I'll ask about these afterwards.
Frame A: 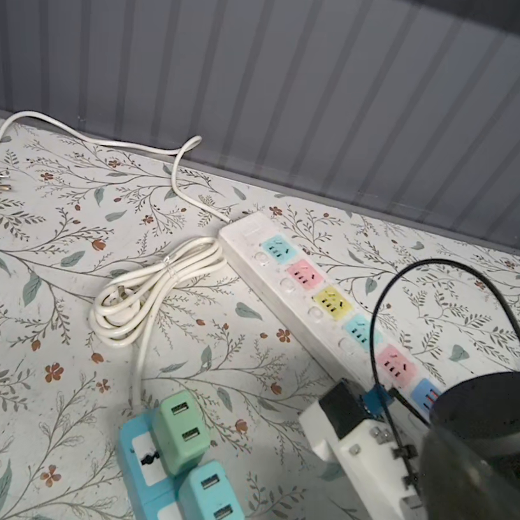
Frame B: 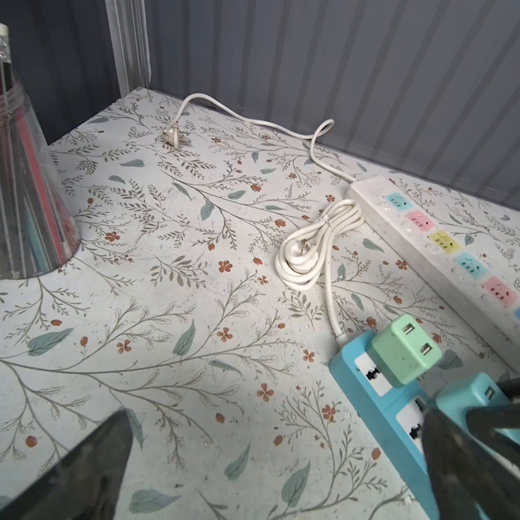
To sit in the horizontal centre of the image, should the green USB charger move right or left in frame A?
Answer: right
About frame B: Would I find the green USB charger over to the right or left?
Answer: right
